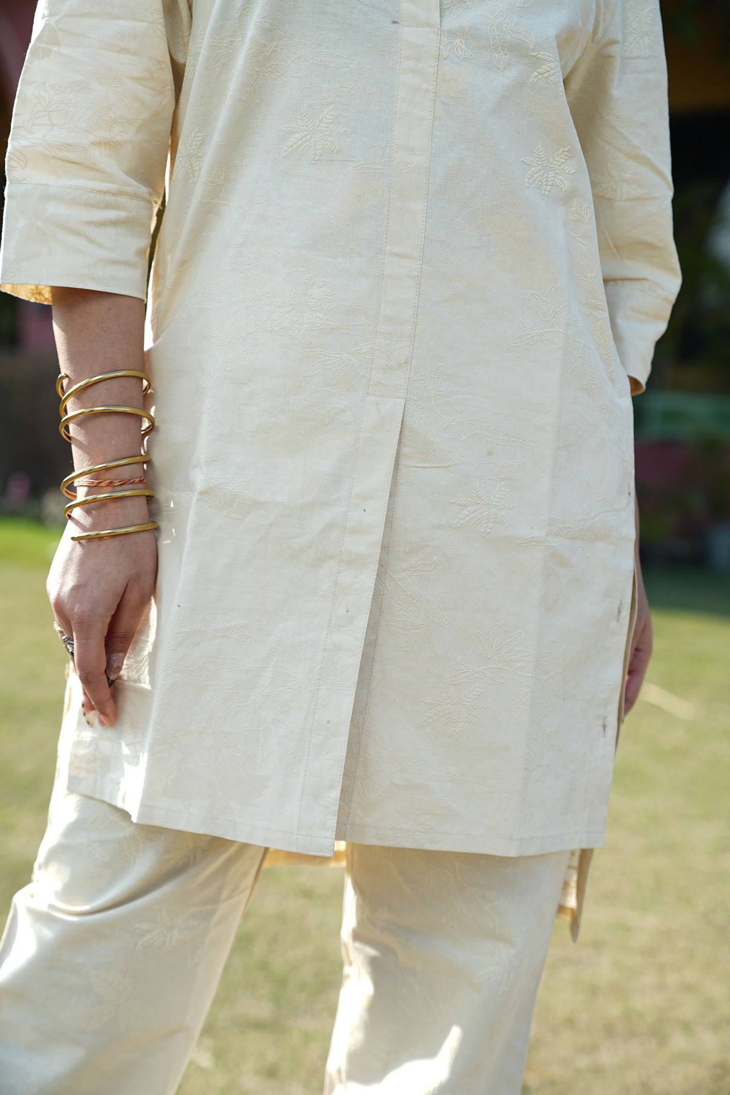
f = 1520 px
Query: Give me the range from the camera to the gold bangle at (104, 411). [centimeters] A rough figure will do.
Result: ~108 cm.
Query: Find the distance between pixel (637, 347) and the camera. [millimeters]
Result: ~1264 mm.
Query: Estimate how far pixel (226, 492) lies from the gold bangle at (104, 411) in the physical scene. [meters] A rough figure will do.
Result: ~0.11 m.
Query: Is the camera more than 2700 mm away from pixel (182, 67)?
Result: No.
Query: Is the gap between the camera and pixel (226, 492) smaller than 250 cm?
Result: Yes.
